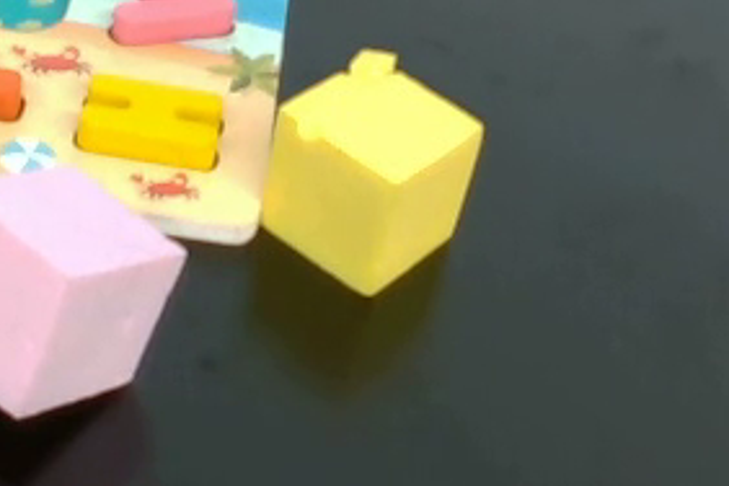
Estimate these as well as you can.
How broad is the yellow block at pixel (x=146, y=122)? Report lengths in cm. Roughly is fine. Spell it out.
=> three centimetres
Guess how far the yellow block at pixel (x=146, y=122) is from the lens. Report lengths in cm. Roughly is fine. Spell it out.
=> thirty-two centimetres
